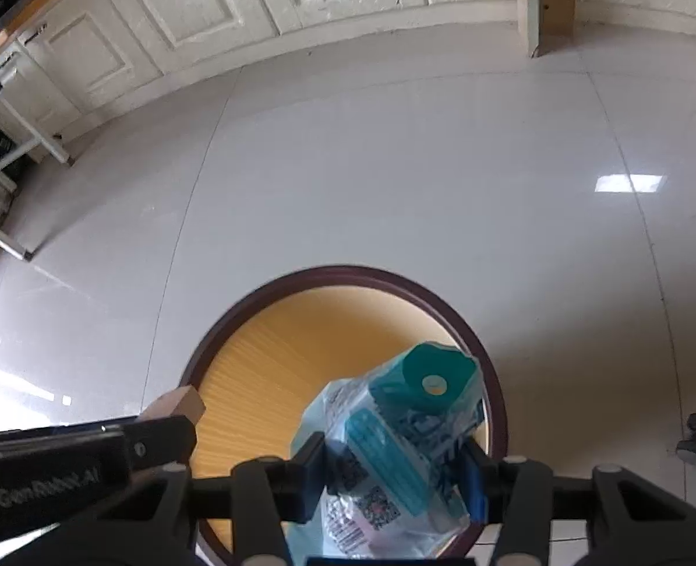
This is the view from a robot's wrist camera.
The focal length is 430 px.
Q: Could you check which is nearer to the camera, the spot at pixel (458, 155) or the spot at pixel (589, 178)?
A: The spot at pixel (589, 178), it seems.
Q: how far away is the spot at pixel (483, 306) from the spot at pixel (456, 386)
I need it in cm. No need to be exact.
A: Looks like 44 centimeters.
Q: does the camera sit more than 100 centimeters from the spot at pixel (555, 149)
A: no
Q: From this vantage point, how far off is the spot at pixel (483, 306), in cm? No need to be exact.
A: I'd estimate 53 centimeters.
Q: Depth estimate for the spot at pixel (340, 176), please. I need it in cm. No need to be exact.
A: Roughly 71 centimeters from the viewpoint.
